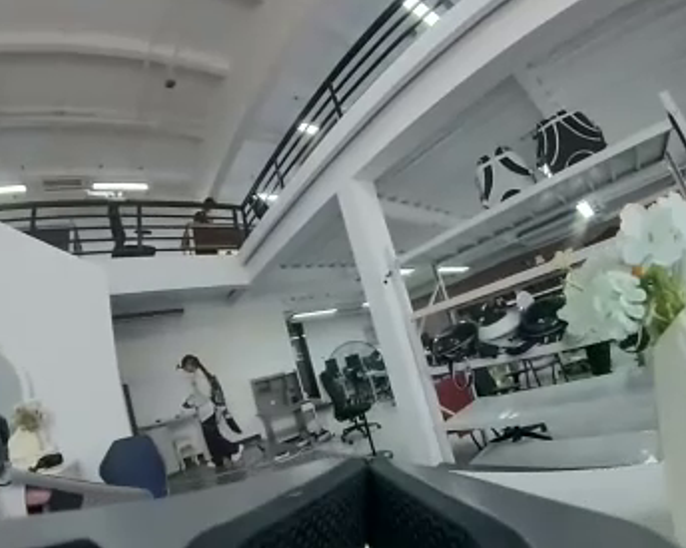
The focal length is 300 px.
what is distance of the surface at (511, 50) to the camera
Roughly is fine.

About 140 cm.

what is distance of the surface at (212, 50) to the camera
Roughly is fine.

About 467 cm.

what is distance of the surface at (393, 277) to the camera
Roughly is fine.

About 226 cm.

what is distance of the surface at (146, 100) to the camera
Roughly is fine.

About 492 cm.

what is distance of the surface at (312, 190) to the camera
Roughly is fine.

About 290 cm.

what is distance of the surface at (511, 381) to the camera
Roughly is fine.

About 258 cm.

